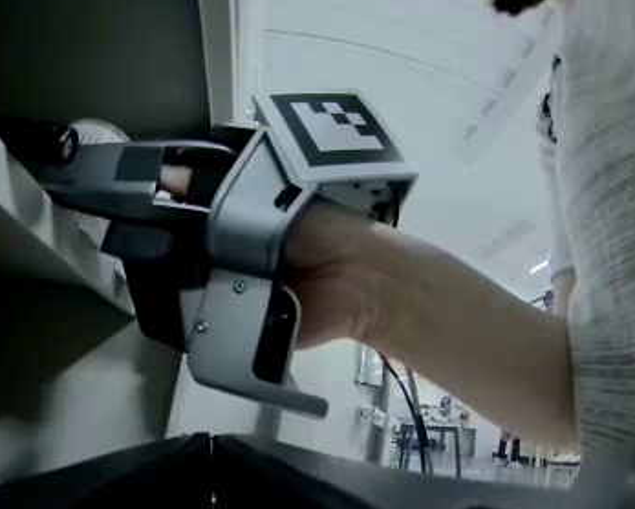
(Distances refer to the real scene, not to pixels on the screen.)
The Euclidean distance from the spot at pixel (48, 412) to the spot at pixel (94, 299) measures 11.9 cm.
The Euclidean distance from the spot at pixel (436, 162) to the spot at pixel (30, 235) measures 251.2 cm.
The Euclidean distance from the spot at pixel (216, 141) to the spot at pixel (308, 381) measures 22.4 cm.
